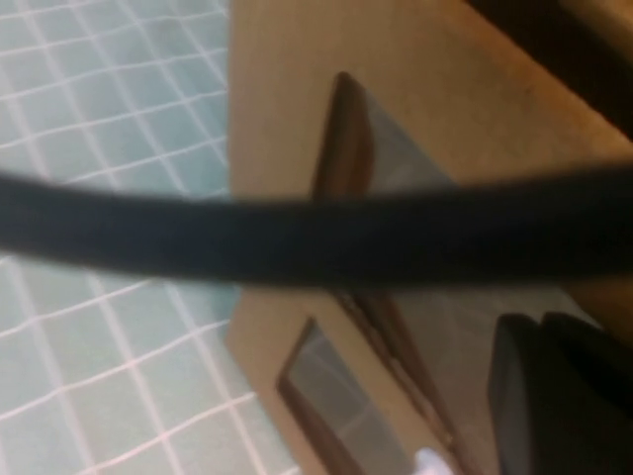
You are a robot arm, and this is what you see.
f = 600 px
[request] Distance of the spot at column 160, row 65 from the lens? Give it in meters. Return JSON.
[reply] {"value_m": 0.493}
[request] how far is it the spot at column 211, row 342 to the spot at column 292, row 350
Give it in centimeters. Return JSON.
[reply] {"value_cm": 9.4}
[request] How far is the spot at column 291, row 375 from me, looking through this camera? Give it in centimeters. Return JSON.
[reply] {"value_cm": 30.1}
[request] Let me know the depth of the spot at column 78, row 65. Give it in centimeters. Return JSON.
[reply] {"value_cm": 47.5}
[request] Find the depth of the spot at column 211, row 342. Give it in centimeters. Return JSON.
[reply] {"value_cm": 36.1}
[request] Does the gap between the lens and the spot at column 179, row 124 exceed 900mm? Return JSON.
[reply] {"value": false}
